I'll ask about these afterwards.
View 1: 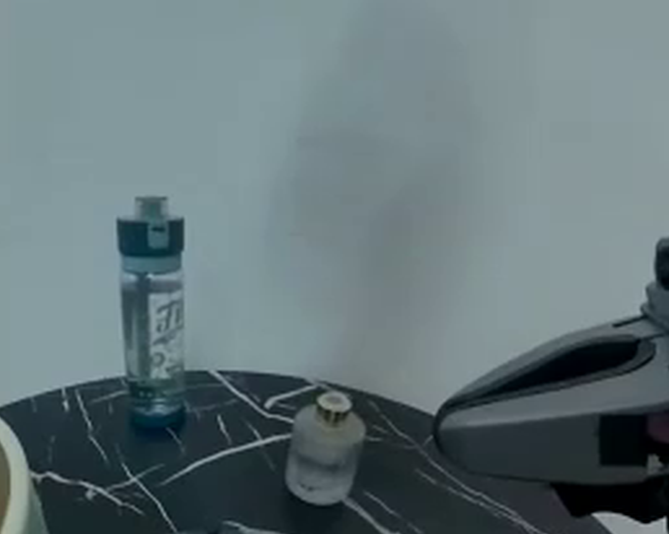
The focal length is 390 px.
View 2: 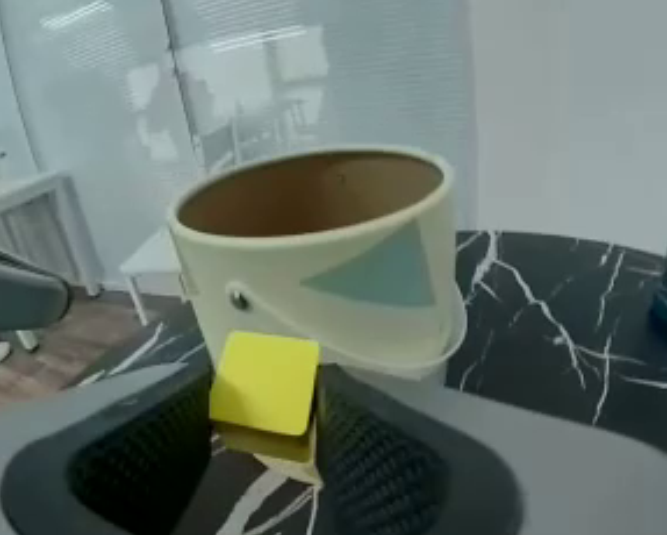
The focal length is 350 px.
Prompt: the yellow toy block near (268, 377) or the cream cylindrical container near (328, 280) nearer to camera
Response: yellow toy block

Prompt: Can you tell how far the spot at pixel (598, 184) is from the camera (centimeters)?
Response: 108.0

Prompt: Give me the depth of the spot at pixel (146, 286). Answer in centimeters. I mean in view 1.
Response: 35.3

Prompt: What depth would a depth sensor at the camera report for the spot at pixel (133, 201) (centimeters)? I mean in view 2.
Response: 151.1

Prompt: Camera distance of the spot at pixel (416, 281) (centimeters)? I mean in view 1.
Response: 63.1

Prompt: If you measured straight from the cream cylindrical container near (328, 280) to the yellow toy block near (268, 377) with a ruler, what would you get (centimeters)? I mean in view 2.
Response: 5.0

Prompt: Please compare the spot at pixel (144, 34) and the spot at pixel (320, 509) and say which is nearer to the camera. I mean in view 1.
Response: spot at pixel (320, 509)

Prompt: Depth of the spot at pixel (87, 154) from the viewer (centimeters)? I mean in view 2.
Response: 141.6

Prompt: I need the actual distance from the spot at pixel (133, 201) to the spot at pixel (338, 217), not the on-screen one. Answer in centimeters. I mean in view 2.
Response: 156.6

